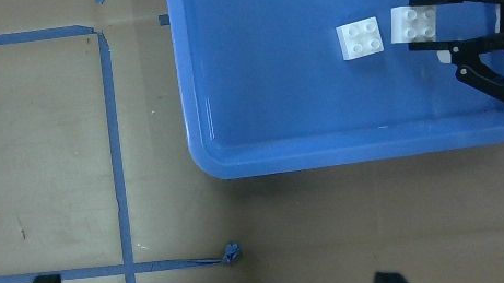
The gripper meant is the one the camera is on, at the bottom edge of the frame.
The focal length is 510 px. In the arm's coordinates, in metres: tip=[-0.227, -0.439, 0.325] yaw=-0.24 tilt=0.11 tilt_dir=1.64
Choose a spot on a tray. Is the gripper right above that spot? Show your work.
Tray: pixel (266, 107)
Spot straight below the gripper: (209, 156)
Offset right in the picture ≈ 0.056 m
Offset up in the picture ≈ 0.043 m
Picture right, in the arm's axes = (cos(yaw), sin(yaw)) = (cos(-0.24), sin(-0.24)) = (0.971, -0.238)
Picture up, in the arm's axes = (-sin(yaw), cos(yaw)) = (0.238, 0.971)
Move = offset right * picture right + offset up * picture up = 0.056 * (0.971, -0.238) + 0.043 * (0.238, 0.971) = (0.065, 0.028) m
Target = tip + move = (-0.227, -0.439) + (0.065, 0.028) = (-0.162, -0.411) m
Distance to move = sqrt(0.065^2 + 0.028^2) = 0.071 m
Lined up (within 0.02 m)? 0.071 >= 0.02, so no
